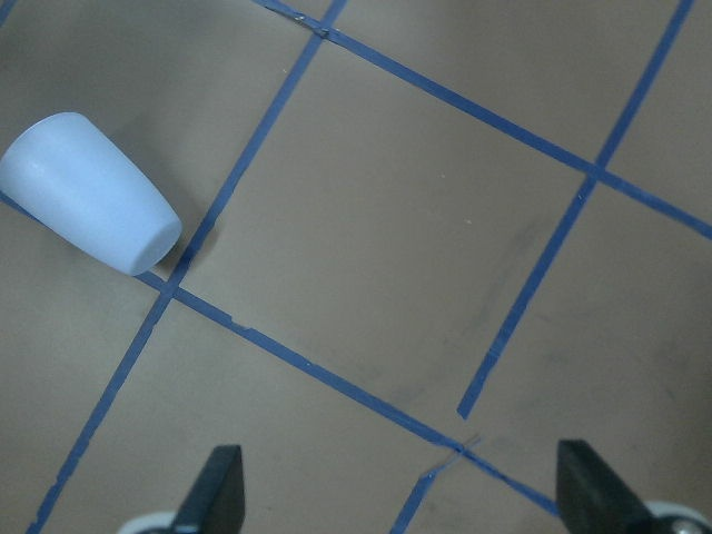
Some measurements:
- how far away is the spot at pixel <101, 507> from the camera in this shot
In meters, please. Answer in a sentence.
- It's about 0.397 metres away.
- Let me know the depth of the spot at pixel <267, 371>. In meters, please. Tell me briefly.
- Roughly 0.398 metres from the viewpoint.
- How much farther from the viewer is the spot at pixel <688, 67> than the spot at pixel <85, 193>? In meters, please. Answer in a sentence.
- That's about 0.058 metres.
